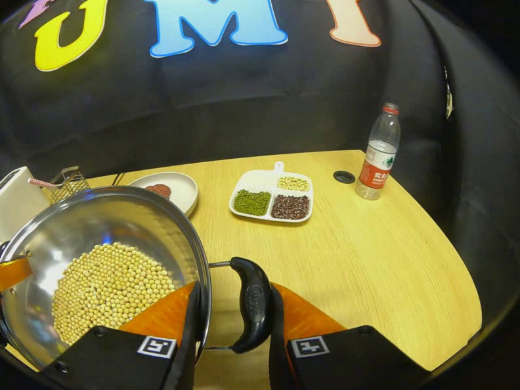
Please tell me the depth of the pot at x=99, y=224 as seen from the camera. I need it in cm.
around 22.6 cm
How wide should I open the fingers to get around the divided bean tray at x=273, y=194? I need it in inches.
around 6.5 in
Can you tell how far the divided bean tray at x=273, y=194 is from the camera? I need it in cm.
around 41.7 cm
